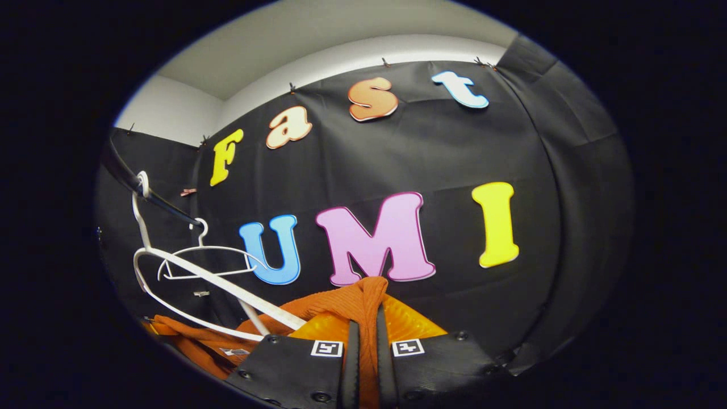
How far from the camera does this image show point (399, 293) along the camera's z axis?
487 mm

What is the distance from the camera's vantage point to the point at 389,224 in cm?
51.7

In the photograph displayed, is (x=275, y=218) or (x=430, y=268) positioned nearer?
(x=430, y=268)

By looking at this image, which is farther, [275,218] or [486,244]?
[275,218]

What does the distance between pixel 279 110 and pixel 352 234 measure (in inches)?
29.28

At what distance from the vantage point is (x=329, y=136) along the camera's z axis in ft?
1.966

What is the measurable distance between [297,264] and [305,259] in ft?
0.131

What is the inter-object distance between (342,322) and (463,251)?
1.596ft

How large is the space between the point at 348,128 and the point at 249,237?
622 mm

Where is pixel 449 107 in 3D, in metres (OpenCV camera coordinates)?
(0.309, -0.422, 0.515)

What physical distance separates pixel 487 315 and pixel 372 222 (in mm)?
556

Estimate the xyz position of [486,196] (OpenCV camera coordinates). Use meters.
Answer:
(0.369, -0.044, 0.462)

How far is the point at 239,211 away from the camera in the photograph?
0.649 meters

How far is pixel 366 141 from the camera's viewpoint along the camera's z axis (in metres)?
0.569

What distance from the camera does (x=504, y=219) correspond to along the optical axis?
0.442 metres

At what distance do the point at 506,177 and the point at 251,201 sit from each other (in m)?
0.944

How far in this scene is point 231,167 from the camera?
692 mm

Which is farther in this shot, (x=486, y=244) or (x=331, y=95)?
(x=331, y=95)

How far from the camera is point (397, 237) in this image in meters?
0.509

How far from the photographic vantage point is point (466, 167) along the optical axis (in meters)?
0.486

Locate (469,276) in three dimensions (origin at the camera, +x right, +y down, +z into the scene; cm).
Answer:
(31.8, 23.2, 45.2)
